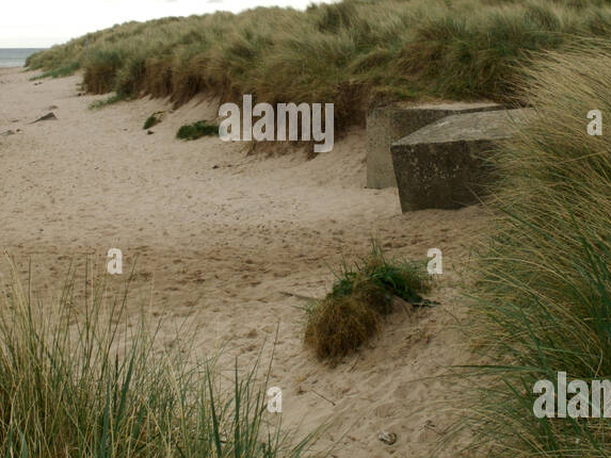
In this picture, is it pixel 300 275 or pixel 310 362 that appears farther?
pixel 300 275

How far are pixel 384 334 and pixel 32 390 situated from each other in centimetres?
245

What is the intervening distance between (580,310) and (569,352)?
26cm

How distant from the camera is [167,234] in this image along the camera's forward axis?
8.14m

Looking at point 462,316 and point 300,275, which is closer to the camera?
point 462,316

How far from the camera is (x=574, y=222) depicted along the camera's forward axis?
3.95m

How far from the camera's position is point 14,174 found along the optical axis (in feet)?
38.0

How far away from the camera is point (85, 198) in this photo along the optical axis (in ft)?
32.8

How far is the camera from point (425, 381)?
4.45 meters

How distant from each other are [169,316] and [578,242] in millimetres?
3005

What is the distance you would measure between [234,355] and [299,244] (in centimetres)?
237

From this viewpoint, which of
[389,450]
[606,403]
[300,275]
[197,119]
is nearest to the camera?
[606,403]

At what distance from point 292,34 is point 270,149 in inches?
133

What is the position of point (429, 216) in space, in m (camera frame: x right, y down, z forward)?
(1.09, -0.12, 7.33)

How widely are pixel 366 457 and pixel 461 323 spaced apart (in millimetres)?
1049

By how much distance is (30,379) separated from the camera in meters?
3.09

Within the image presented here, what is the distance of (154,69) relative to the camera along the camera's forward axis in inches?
769

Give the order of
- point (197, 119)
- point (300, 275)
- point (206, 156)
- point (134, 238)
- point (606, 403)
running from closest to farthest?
point (606, 403)
point (300, 275)
point (134, 238)
point (206, 156)
point (197, 119)

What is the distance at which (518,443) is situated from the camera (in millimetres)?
3215

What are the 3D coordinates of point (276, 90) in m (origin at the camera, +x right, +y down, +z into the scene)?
(-0.44, -2.13, 12.43)

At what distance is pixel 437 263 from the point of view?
563 cm

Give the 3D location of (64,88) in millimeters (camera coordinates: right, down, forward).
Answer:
(-8427, -4905, 28195)

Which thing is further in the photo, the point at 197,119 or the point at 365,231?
the point at 197,119
